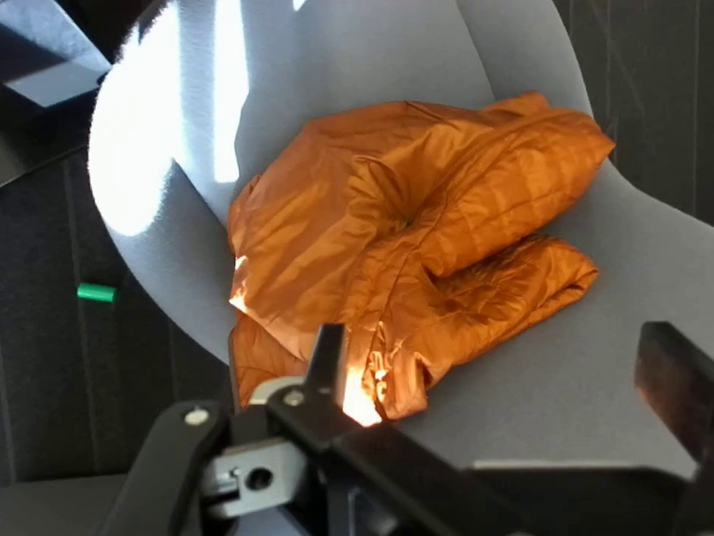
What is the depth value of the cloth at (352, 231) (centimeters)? Somewhere near 62.1 centimeters.
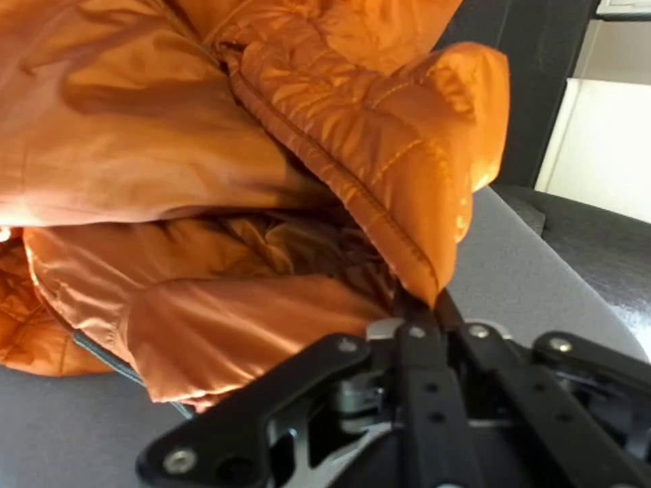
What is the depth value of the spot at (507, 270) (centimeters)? Somewhere near 49.7 centimeters.
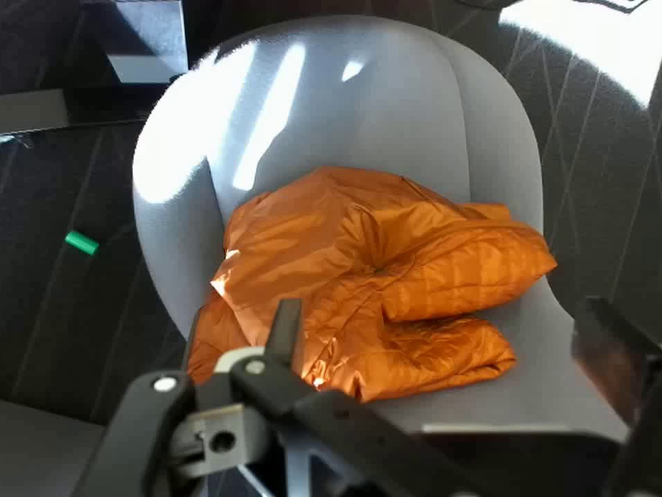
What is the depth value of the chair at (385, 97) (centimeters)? Somewhere near 85.0 centimeters.
